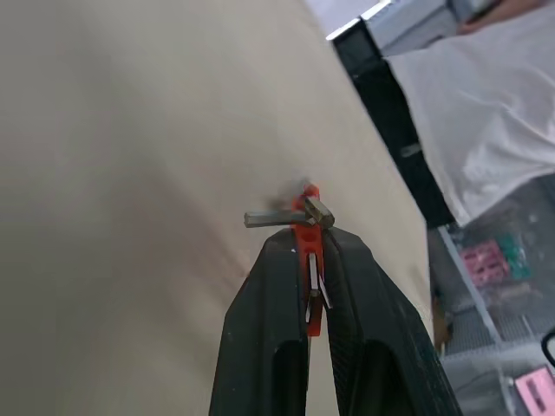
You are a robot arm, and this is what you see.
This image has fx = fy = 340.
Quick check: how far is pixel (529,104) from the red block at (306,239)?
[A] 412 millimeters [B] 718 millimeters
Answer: B
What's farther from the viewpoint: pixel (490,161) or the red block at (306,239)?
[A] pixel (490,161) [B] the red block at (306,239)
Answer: A
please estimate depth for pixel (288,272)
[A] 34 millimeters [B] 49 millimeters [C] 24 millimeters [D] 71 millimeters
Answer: D
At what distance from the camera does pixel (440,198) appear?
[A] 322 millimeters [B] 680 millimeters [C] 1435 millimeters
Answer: B
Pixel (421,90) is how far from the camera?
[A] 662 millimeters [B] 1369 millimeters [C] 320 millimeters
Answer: A
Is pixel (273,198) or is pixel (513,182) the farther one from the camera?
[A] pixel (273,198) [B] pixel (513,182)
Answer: B
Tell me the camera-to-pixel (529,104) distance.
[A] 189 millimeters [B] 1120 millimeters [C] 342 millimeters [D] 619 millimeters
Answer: D
